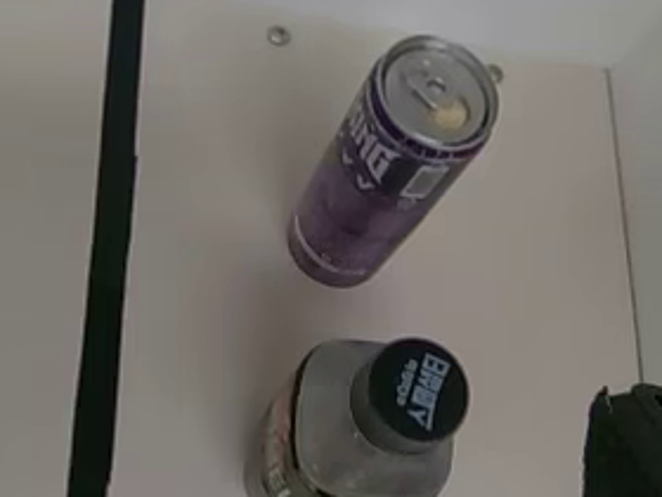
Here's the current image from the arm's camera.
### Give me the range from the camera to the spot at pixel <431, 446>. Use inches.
12.5 in

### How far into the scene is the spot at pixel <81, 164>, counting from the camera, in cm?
50.3 cm

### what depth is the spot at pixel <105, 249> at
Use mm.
487 mm

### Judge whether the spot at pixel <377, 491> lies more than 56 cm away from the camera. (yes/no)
no

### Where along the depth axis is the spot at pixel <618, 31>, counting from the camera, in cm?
60.3 cm

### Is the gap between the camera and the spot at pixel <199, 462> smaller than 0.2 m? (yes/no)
no

